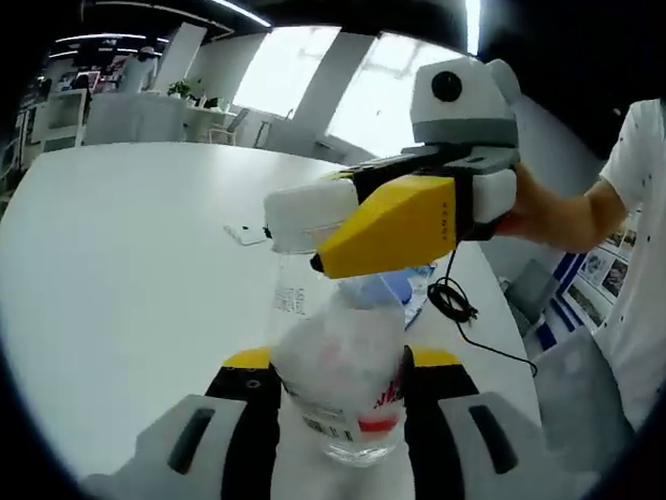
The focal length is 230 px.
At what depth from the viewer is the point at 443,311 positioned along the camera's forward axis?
363mm

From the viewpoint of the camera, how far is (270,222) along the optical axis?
0.078 meters

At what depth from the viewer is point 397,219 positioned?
2.47 inches

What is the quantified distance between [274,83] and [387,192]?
13.555 feet

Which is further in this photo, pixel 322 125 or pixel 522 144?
pixel 322 125

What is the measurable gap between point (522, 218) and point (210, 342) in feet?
0.943

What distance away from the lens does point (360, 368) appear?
7.4 centimetres

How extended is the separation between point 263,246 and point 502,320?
1.931 ft

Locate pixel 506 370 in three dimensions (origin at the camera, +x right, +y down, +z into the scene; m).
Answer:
(0.309, 0.219, 0.271)

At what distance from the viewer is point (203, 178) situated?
16.80 inches

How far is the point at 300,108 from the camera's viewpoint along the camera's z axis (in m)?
2.777

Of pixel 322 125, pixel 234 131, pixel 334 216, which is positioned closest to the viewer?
pixel 334 216

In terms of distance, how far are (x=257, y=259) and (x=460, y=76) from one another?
0.291 meters

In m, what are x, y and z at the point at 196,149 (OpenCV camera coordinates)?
(-0.452, -0.327, 0.591)

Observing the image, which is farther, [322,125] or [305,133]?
[322,125]

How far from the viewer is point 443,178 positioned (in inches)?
2.73

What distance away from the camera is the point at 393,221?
0.063m
